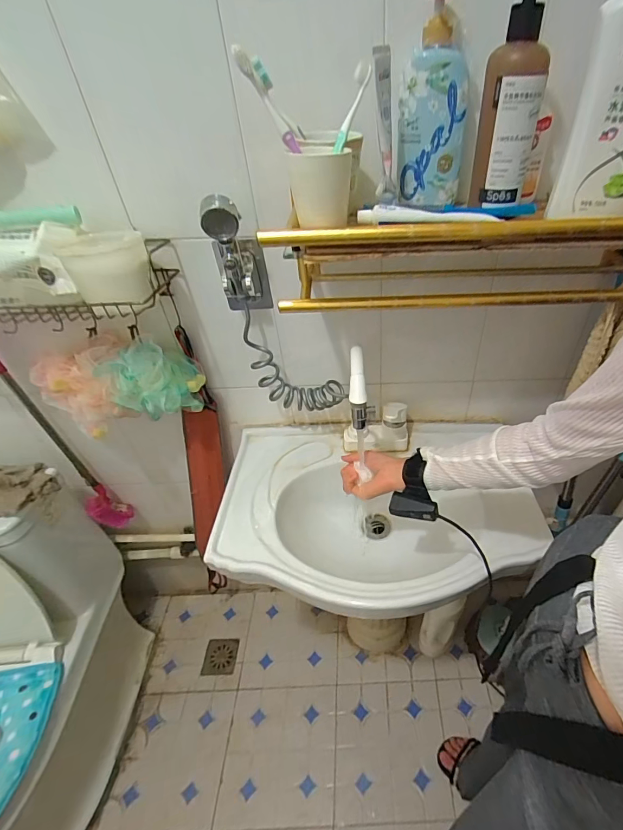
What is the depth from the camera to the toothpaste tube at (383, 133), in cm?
47.2
